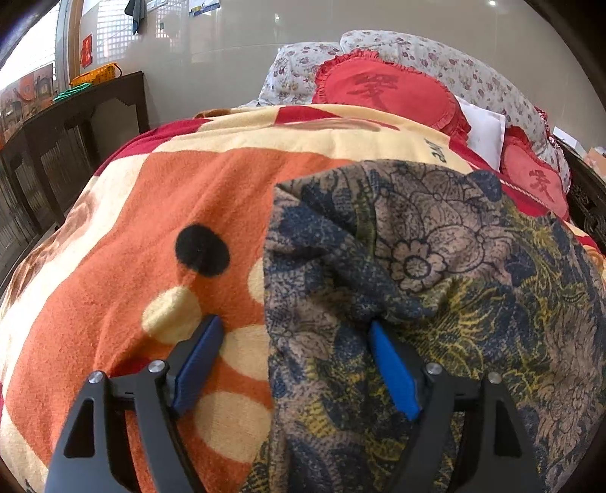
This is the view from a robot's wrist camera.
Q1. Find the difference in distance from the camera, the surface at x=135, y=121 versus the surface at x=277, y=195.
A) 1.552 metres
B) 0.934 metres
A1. B

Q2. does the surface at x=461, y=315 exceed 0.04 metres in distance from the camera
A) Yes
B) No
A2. A

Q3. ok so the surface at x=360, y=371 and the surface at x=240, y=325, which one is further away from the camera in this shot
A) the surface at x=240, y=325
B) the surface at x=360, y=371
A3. A

